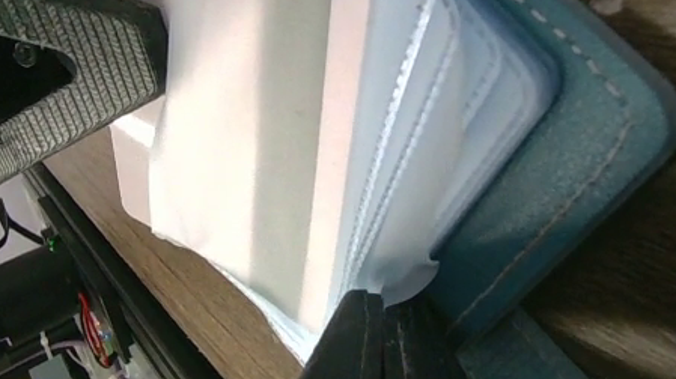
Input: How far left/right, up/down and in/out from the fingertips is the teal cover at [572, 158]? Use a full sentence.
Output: Relative to the jaws and in their own frame, the teal cover at [572, 158] is 19 mm right, 42 mm up and 19 mm back.
